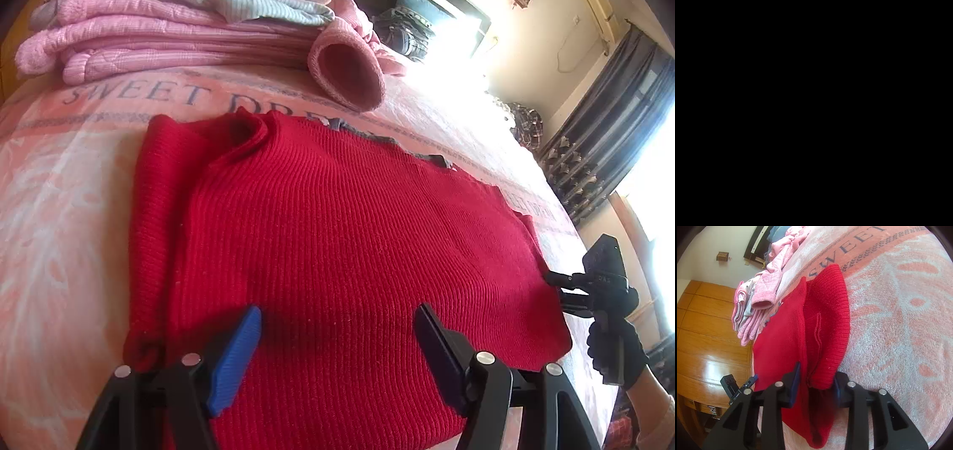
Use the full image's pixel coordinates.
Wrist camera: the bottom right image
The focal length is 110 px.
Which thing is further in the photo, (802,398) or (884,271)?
(802,398)

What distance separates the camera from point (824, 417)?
0.317 feet

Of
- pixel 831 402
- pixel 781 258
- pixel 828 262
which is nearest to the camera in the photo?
pixel 831 402

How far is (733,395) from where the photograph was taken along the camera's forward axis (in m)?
0.24

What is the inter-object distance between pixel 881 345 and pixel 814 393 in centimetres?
8.7

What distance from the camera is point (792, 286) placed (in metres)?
0.24

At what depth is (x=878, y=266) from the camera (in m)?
0.08

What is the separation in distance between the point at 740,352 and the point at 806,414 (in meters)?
1.85

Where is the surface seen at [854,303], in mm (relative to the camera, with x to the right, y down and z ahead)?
(41, -37, 100)

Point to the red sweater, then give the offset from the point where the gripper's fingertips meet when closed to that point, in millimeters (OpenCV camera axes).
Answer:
[827,321], offset (11, -55, -21)

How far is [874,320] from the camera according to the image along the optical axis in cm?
8.2

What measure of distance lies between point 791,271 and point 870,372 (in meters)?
0.37

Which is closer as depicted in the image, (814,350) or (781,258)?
(814,350)

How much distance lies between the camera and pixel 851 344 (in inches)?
3.83

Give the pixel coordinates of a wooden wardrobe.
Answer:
[707,329]

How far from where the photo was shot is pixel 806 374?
0.11 meters

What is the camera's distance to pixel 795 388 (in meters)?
0.08

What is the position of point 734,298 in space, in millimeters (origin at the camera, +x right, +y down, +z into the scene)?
(-435, -217, 414)

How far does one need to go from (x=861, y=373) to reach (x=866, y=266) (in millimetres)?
115
